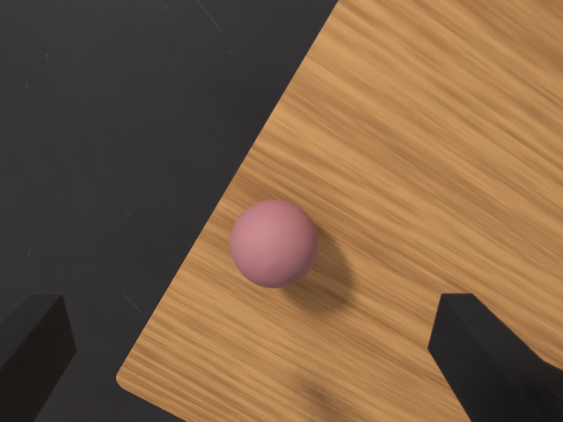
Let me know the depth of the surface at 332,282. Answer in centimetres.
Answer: 20.3 centimetres.
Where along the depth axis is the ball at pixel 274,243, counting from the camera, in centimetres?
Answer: 15.1 centimetres.
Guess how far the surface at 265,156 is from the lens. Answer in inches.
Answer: 7.0 inches.
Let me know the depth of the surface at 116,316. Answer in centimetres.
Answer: 22.2 centimetres.
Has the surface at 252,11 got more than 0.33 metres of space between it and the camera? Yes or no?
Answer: No.
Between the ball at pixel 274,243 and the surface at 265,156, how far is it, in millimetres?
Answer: 50 millimetres.
